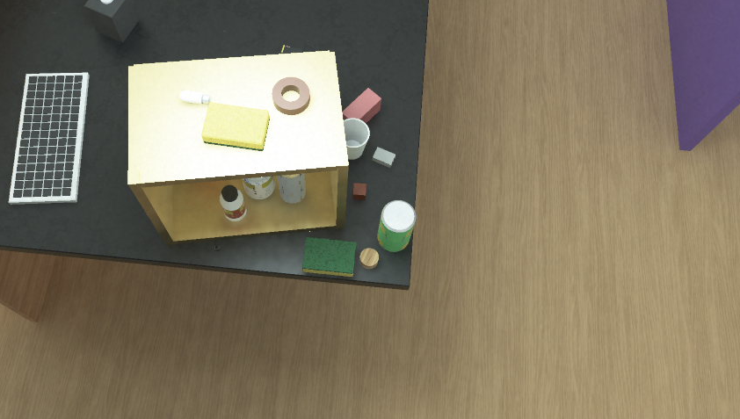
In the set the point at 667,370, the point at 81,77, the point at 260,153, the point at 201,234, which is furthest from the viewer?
the point at 667,370

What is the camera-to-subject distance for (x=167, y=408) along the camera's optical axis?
1974 millimetres

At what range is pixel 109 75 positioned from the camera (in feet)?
5.14

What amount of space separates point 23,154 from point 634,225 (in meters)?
1.74

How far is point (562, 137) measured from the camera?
2364mm

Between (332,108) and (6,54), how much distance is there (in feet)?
2.72

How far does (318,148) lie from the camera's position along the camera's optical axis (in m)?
1.20

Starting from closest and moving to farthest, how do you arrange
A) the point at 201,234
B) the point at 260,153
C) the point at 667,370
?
the point at 260,153, the point at 201,234, the point at 667,370

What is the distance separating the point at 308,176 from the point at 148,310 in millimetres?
858

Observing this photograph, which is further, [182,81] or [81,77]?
[81,77]

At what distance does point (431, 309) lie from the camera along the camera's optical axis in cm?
212.0

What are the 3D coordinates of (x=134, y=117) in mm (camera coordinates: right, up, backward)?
(-394, 155, -1201)

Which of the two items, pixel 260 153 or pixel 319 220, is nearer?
pixel 260 153

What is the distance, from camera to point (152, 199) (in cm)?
125.1

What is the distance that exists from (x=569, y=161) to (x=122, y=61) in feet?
4.67

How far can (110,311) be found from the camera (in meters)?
2.06

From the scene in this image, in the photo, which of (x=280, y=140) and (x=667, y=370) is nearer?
(x=280, y=140)

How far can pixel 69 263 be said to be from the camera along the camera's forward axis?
211.1 cm

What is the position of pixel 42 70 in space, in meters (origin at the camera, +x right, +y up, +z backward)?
(-0.715, 0.303, -1.564)

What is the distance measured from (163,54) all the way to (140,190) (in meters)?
0.53

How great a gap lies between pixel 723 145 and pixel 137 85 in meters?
1.96

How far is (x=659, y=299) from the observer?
2.17 metres

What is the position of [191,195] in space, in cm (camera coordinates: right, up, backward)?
(-36.3, 2.9, -145.5)
